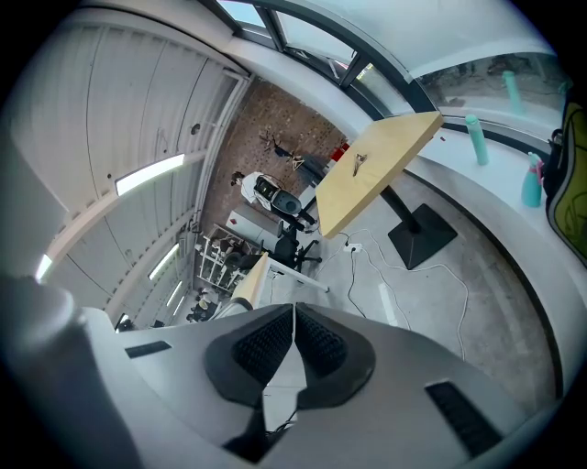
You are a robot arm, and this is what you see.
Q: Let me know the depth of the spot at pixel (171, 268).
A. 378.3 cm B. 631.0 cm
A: A
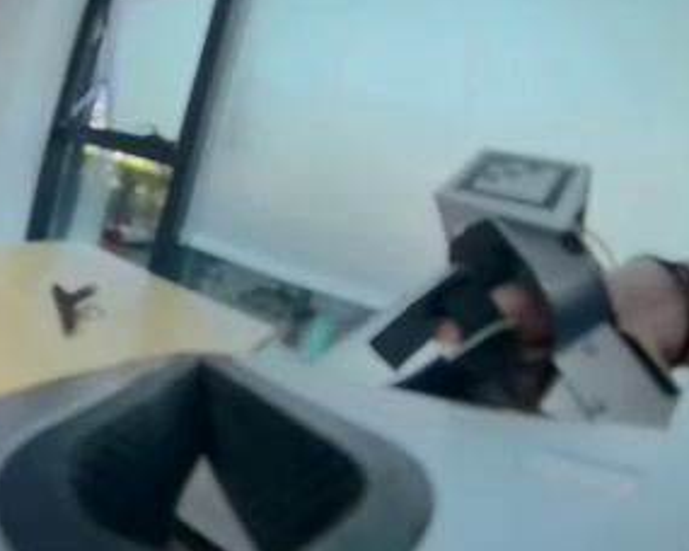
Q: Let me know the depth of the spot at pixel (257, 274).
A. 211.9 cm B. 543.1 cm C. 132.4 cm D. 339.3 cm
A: C
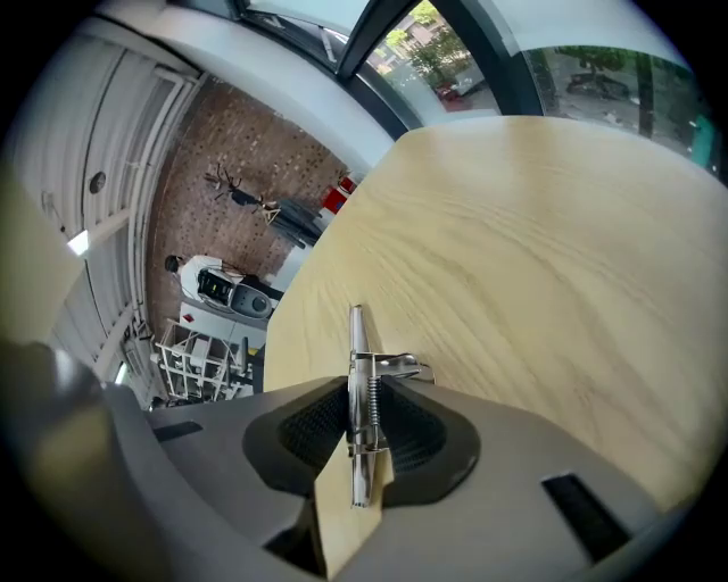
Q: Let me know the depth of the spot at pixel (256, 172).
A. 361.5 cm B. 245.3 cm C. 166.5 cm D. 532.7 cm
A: C
